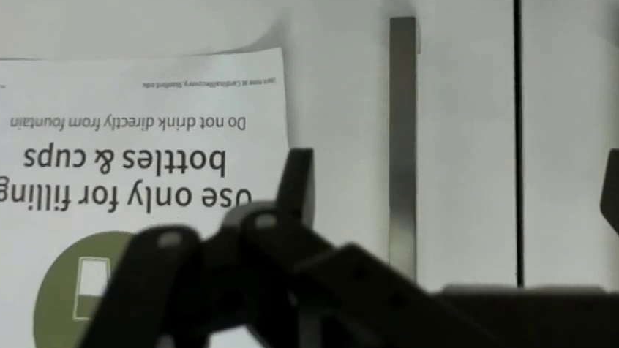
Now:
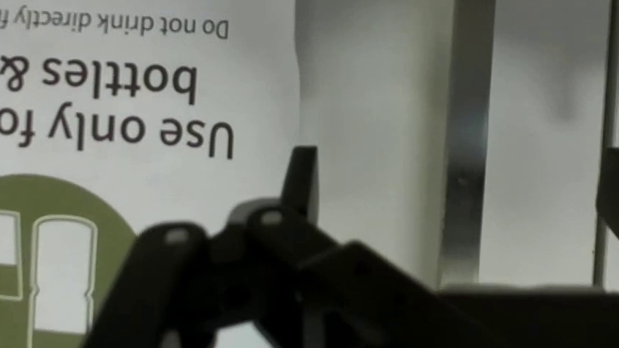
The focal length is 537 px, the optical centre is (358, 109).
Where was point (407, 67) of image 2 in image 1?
[369, 143]
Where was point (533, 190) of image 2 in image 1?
[465, 229]
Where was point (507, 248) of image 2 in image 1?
[449, 273]
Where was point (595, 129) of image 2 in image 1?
[509, 181]
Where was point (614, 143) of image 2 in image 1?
[523, 192]
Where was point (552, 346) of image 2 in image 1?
on the gripper
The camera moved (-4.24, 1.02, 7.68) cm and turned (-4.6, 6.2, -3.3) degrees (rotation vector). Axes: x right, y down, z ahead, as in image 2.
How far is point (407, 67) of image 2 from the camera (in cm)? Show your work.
In image 1: (369, 143)
Lens distortion: small
Corrected for the turn = (369, 143) rotated by (4.6, -6.2, 3.3) degrees = (310, 99)
Parallax in x = 310 - 407 = -97 px
Pixels from centre = 310 - 358 = -48 px
Depth = (focal length × move right - pixels from centre × move ahead) / parallax = (537 × (-4.24) - (-48) × 7.68) / (-97) = (-2276.88 - (-368.64)) / (-97) = -1908.24 / (-97) = 19.7 cm
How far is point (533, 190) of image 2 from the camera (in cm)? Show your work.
In image 1: (465, 229)
Lens distortion: small
Corrected for the turn = (465, 229) rotated by (4.6, -6.2, 3.3) degrees = (399, 187)
Parallax in x = 399 - 533 = -134 px
Pixels from centre = 399 - 358 = 41 px
Depth = (focal length × move right - pixels from centre × move ahead) / parallax = (537 × (-4.24) - 41 × 7.68) / (-134) = (-2276.88 - 314.88) / (-134) = -2591.76 / (-134) = 19.3 cm
